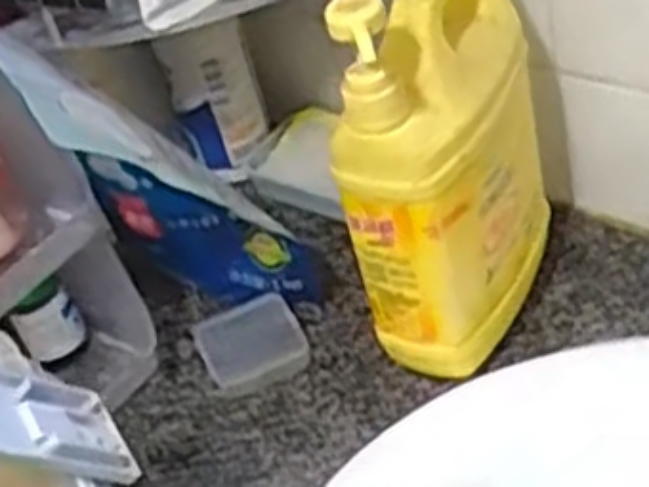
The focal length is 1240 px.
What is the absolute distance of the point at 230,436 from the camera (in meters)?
0.785

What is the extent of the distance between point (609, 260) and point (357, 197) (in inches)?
9.02

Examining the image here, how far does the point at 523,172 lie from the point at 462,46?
93 mm

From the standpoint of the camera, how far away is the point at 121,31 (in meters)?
0.774

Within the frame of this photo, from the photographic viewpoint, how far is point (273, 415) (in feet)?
2.591

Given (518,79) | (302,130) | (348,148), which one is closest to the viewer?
(348,148)

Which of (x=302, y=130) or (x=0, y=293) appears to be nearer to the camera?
(x=0, y=293)

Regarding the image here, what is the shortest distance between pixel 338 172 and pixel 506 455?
187 mm

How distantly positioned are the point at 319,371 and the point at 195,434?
90 millimetres

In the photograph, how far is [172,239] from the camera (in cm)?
89.8

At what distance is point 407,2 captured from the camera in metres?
0.665

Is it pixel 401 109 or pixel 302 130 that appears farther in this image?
pixel 302 130

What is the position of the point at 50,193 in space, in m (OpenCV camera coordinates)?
(-0.164, -0.030, 0.751)

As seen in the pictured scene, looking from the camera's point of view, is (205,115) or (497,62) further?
(205,115)

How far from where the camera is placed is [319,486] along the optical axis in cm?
74.1

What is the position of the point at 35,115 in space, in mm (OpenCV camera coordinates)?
(-159, -70, 692)

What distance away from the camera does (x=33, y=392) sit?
0.546 metres

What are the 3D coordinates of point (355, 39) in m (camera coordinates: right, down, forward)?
(0.015, -0.098, 0.600)

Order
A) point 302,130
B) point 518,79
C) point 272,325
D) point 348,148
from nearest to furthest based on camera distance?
point 348,148
point 518,79
point 272,325
point 302,130

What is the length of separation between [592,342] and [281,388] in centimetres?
20.2

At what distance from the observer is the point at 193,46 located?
0.867m

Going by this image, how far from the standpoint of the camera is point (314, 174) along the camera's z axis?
3.302 feet

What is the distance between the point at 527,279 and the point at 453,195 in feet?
0.423
